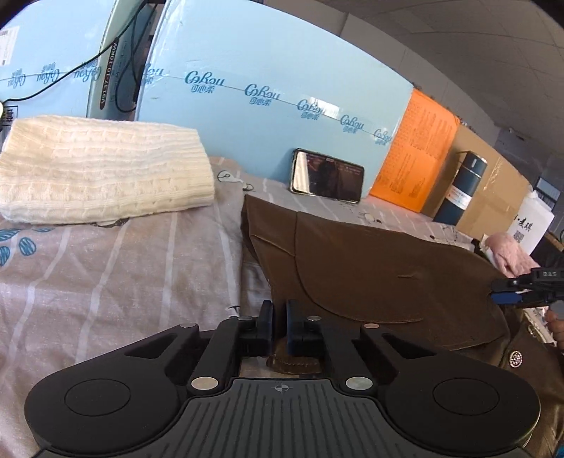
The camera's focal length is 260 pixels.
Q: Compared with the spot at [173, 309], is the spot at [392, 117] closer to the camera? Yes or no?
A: No
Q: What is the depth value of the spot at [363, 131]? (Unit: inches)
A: ~17.3 in
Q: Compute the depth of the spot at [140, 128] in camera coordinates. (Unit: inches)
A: ~9.8 in
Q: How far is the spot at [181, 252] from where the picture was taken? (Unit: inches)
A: ~7.8 in
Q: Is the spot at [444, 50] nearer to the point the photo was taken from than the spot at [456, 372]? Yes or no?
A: No
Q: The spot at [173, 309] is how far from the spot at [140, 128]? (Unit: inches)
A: ~8.6 in
